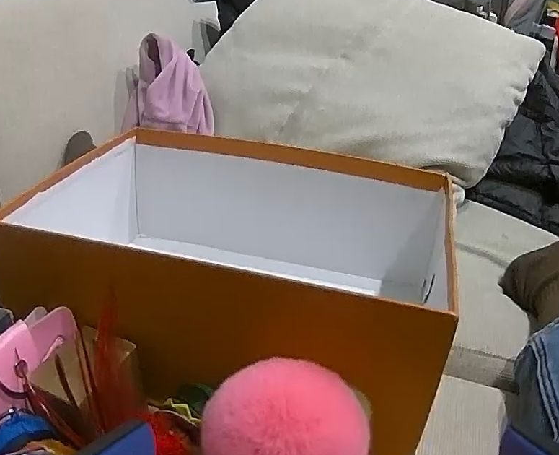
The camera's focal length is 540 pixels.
**Question:** Am I right that pixel [551, 192] is closer to the camera than pixel [53, 272], or not?
[A] No [B] Yes
**Answer:** [A]

**Question:** Distance of pixel [164, 331] from camera < 71cm?
[A] Yes [B] No
**Answer:** [A]

**Question:** depth check: pixel [223, 102] vs pixel [29, 308], which is farther
[A] pixel [29, 308] [B] pixel [223, 102]
**Answer:** [B]

**Question:** Give the depth of pixel [355, 349] relative to the camera.
[A] 29.5cm [B] 13.6cm
**Answer:** [A]

**Question:** Estimate depth: pixel [116, 217].
[A] 30.2cm [B] 49.7cm
**Answer:** [B]

